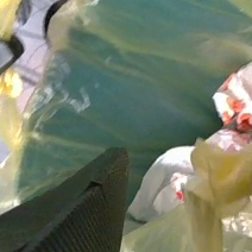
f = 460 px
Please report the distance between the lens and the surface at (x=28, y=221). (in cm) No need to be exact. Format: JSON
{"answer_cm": 9}

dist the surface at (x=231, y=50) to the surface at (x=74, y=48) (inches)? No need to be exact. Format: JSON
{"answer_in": 4}

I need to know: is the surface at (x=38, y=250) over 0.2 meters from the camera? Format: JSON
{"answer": false}

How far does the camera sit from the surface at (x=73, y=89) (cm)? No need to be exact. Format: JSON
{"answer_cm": 32}

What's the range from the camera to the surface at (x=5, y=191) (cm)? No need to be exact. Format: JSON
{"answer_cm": 32}

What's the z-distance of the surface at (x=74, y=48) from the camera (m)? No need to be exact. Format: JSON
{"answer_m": 0.32}

